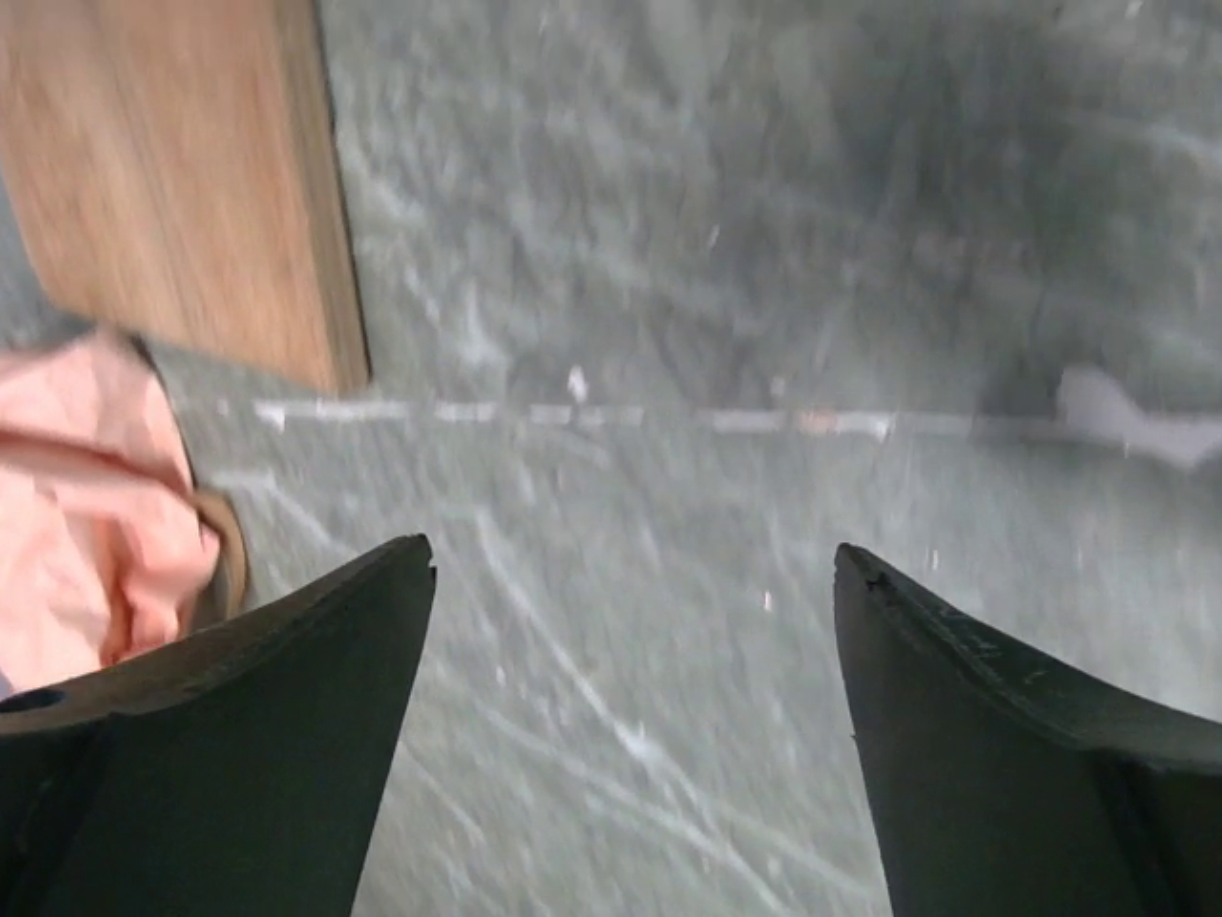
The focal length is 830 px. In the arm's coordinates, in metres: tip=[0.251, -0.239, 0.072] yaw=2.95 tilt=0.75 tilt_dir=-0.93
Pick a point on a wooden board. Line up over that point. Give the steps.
Wooden board: at (151, 96)
Where the gripper would land: (786, 453)
Gap right in the image ≈ -0.228 m
Gap up in the image ≈ 0.078 m
Image right, in the arm's axes = (cos(yaw), sin(yaw)) = (cos(2.95), sin(2.95)) = (-0.982, 0.190)
Image up, in the arm's axes = (-sin(yaw), cos(yaw)) = (-0.190, -0.982)
Move = gap right × image right + gap up × image up = -0.228 × (-0.982, 0.190) + 0.078 × (-0.190, -0.982) = (0.209, -0.120) m
Goal = tip + move = (0.251, -0.239) + (0.209, -0.120) = (0.460, -0.359) m
Distance to move = √(0.209² + (-0.120)²) = 0.241 m
Lined up before moving (within 0.02 m)? 0.241 ≥ 0.02, so no
